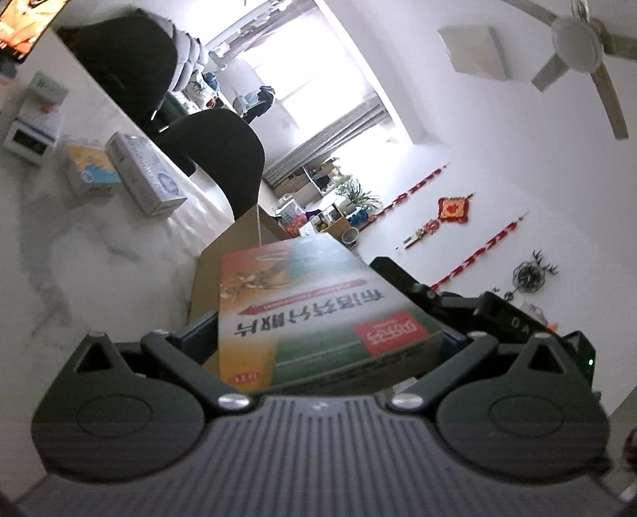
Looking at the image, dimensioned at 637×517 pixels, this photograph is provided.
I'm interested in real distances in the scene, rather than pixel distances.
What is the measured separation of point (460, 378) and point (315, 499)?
49 mm

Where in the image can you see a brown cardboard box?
[235,247]

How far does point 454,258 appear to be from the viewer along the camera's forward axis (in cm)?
245.1

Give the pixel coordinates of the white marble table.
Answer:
[100,255]

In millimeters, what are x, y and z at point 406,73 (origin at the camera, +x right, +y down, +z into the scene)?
(1066, -2174, 3108)

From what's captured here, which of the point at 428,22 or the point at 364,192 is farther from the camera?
the point at 364,192

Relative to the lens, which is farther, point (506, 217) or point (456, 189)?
point (456, 189)

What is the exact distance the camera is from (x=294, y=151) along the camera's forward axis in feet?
15.391

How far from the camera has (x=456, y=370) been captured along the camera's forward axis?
7.0 cm

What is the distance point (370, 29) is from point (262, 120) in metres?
2.253

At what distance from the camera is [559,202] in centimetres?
194.0

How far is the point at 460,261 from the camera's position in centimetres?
239.1

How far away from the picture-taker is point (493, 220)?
2429 millimetres

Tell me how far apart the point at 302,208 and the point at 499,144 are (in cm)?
279.5

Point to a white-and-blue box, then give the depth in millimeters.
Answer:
(147,175), 299 millimeters

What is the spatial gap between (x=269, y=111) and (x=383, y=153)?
1937 millimetres

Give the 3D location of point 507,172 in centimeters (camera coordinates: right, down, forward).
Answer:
(190.6, -77.6, 252.8)

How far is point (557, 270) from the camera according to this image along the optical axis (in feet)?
5.776

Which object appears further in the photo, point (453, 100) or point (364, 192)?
point (364, 192)

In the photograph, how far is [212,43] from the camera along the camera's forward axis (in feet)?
9.227

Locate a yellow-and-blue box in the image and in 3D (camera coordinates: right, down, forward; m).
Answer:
(90,167), at (-0.220, -0.078, 0.213)
